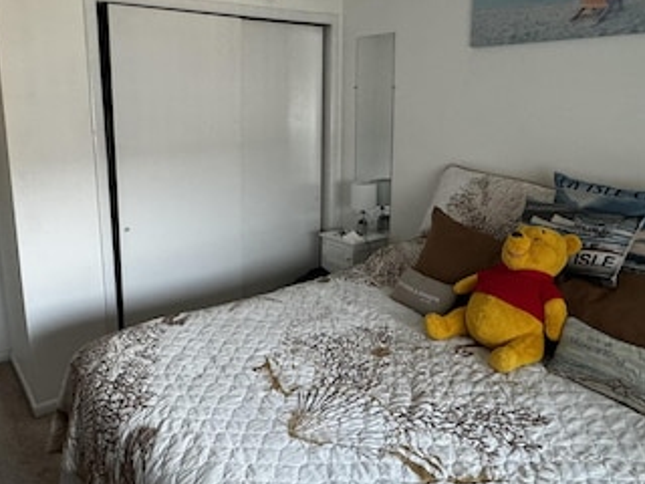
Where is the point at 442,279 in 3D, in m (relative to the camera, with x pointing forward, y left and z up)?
(2.05, -0.43, -0.13)

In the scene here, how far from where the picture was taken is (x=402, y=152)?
9.54 ft

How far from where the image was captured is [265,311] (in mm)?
1932

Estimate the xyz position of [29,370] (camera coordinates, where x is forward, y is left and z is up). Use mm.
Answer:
(2338, 1377, -587)

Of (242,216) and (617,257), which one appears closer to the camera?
(617,257)

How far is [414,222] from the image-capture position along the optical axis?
294 centimetres

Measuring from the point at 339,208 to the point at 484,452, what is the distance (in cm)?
228

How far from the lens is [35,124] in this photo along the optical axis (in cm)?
206

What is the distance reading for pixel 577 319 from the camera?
168 cm

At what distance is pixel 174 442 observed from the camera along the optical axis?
1.25 m

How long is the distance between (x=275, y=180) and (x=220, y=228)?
0.46 m

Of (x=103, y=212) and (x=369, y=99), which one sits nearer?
(x=103, y=212)

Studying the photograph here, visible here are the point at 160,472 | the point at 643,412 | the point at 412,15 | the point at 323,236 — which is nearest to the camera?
the point at 160,472

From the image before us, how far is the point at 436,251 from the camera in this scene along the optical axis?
2143 millimetres

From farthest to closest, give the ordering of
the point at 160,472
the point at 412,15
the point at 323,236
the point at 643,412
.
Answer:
the point at 323,236
the point at 412,15
the point at 643,412
the point at 160,472

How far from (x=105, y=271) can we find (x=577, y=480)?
2036 millimetres

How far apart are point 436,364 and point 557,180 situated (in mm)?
1017

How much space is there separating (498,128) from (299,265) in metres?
1.48

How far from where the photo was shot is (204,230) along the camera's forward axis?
9.22ft

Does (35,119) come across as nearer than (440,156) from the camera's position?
Yes

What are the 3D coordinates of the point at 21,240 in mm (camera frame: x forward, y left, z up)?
(2144, 1324, 9)

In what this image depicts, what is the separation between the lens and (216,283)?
2.94 m

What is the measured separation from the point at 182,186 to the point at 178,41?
727mm
